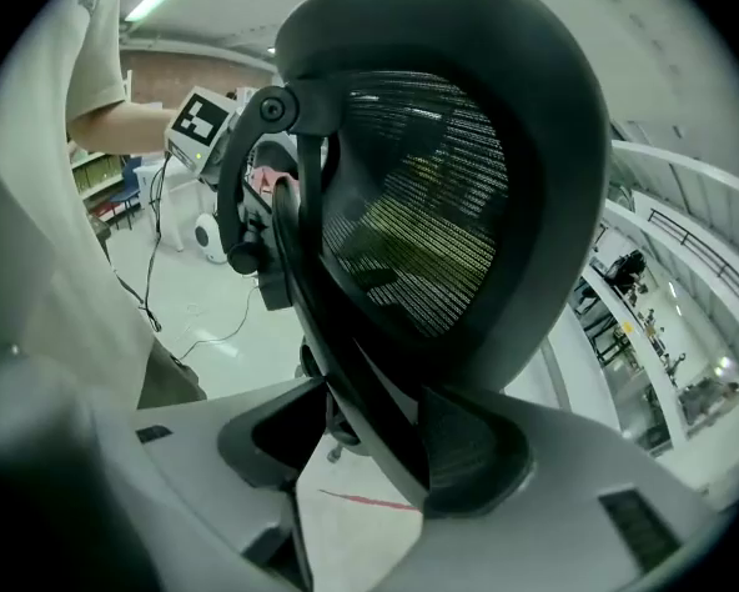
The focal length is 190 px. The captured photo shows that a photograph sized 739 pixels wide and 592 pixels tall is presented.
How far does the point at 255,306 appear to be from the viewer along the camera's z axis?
1.262 meters

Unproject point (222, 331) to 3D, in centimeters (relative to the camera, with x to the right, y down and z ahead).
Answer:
(-99.4, 24.9, 109.2)

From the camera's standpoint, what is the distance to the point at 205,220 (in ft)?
3.887

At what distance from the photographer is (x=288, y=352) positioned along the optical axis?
3.743 ft

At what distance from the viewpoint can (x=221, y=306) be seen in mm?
1190

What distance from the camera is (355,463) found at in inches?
32.11

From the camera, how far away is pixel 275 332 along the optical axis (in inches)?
47.01

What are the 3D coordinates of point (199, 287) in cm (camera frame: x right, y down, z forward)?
(-136.6, -5.3, 121.7)

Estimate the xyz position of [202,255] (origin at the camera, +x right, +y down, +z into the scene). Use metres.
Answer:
(-1.565, -0.366, 1.416)

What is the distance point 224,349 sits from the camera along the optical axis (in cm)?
103.3

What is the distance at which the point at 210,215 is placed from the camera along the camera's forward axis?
3.998 feet

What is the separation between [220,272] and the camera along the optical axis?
1353 millimetres
